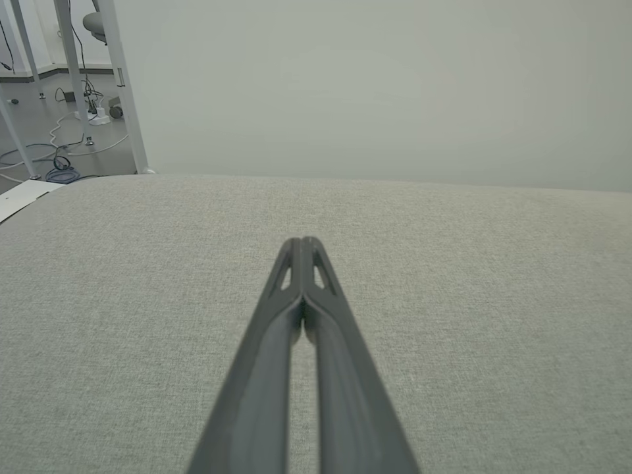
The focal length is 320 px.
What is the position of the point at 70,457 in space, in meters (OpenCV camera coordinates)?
(-0.139, 0.126, 0.167)

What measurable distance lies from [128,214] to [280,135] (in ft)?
1.269

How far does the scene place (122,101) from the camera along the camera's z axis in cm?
60.7

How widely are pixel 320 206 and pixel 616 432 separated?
1.001 ft

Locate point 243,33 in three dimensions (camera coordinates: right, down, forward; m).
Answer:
(-0.127, -0.362, 0.539)

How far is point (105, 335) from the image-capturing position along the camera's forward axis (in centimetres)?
22.6

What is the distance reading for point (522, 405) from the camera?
218mm

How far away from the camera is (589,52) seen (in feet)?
1.892

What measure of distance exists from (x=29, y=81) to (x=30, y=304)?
10.117 feet

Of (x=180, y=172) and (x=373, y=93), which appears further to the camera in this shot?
(x=180, y=172)

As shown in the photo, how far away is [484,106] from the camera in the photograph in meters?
0.632

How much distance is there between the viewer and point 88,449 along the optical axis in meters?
0.172

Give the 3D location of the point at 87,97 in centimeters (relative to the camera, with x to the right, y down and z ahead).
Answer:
(-137.6, -84.1, 175.7)

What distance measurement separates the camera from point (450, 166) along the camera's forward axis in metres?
0.709

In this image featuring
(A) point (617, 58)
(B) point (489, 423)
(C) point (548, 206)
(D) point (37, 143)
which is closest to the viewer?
(B) point (489, 423)

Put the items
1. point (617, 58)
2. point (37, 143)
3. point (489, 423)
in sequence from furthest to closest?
1. point (37, 143)
2. point (617, 58)
3. point (489, 423)

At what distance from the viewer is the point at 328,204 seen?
1.289ft

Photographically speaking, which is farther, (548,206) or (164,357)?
(548,206)

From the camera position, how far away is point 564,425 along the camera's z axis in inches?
8.32

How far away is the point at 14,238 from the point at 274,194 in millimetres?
298

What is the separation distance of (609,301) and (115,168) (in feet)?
4.807

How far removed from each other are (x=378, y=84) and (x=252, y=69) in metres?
0.239
